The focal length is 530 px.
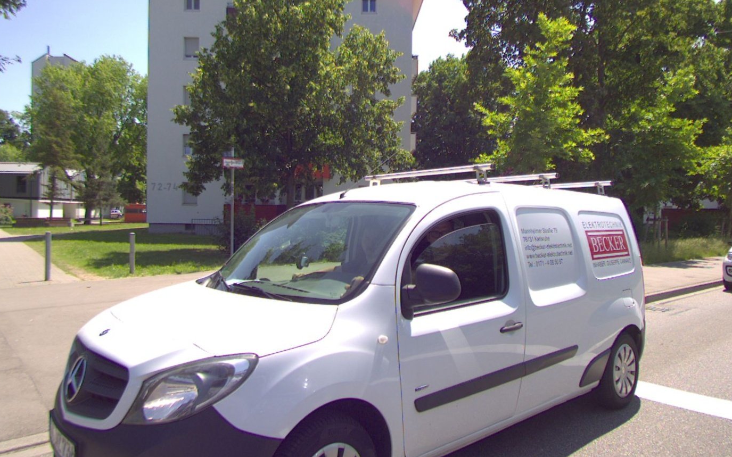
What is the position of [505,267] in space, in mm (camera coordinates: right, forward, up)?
(895, 3455, -239)

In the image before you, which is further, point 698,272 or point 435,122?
point 435,122

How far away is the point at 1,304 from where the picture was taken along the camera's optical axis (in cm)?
746

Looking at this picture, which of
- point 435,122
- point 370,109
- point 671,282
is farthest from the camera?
point 435,122

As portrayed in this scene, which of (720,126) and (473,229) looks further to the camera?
(720,126)

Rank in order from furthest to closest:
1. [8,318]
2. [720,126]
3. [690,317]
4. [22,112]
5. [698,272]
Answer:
1. [22,112]
2. [720,126]
3. [698,272]
4. [690,317]
5. [8,318]

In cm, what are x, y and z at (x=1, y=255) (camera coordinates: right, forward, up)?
(-1106, 1559, -79)

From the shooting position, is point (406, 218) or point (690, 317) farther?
point (690, 317)

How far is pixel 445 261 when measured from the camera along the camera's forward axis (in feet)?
12.0

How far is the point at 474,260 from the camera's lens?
11.9ft

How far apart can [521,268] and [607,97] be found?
25.0m

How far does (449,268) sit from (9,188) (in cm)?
7947

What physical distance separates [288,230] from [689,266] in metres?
15.0

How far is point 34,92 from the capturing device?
54.5m

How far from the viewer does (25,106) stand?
179 ft

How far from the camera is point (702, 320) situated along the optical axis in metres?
8.22

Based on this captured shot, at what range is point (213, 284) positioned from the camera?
12.1 ft

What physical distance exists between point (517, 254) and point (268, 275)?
5.67 ft

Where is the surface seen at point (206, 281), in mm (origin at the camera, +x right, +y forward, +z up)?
(-1034, 3387, -331)

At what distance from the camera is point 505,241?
347 cm

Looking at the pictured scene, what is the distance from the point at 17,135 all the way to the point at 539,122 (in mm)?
58450

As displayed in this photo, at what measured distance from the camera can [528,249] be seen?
3.54 m

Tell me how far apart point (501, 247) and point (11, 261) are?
14632 millimetres
